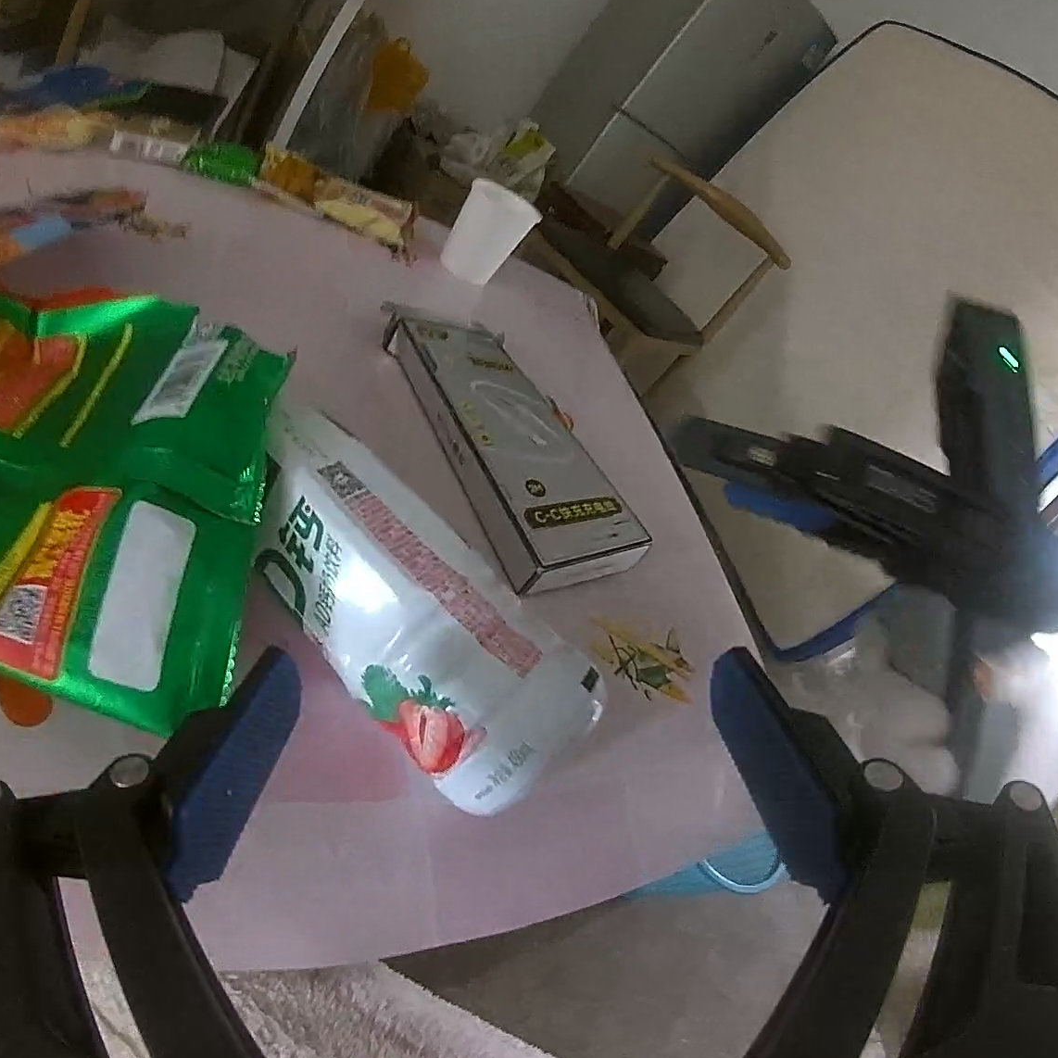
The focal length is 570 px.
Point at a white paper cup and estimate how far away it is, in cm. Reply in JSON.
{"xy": [490, 224], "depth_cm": 44.5}
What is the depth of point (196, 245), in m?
0.309
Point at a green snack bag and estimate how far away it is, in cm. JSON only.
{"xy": [37, 488], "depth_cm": 13.4}
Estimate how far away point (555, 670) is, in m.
0.160
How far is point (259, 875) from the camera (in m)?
0.130
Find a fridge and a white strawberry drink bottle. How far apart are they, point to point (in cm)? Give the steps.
Fridge: at (707, 41), depth ≈ 130.2 cm
White strawberry drink bottle: at (485, 697), depth ≈ 15.1 cm
Difference in the image plane ≈ 172.2 cm
Depth difference = 130.2 - 15.1 = 115.1 cm
Straight-line distance = √(difference in the image plane² + depth difference²) = √(172.2² + 115.1²) = 207.1 cm
